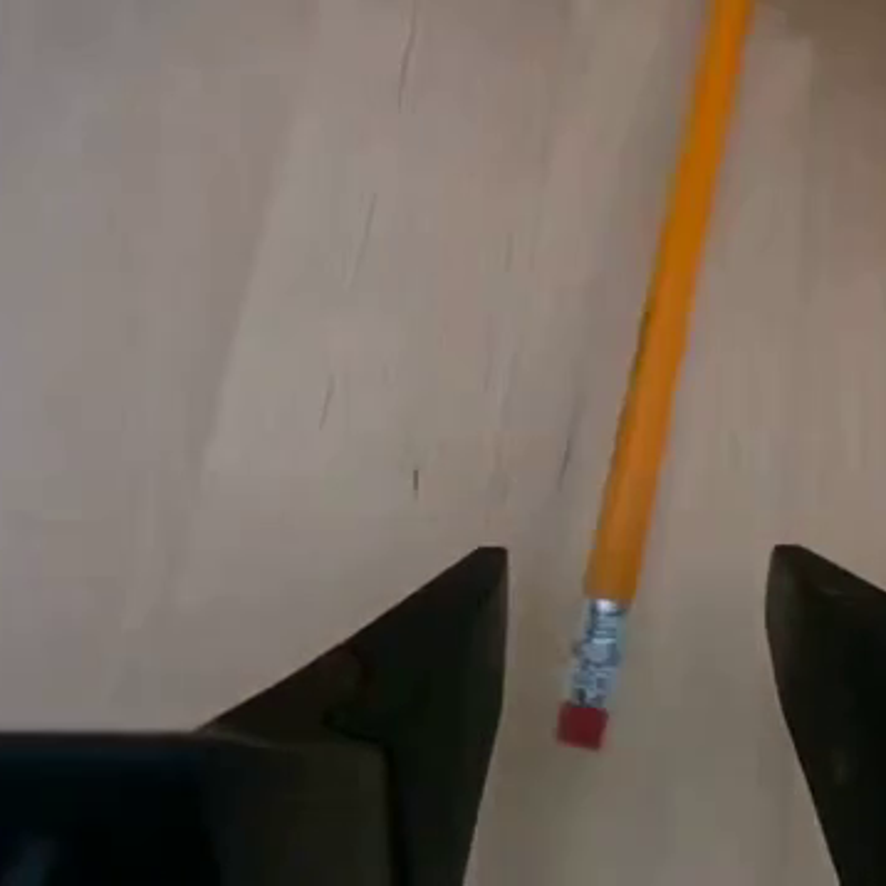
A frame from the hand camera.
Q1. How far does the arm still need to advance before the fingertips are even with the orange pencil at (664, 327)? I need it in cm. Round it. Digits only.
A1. 4

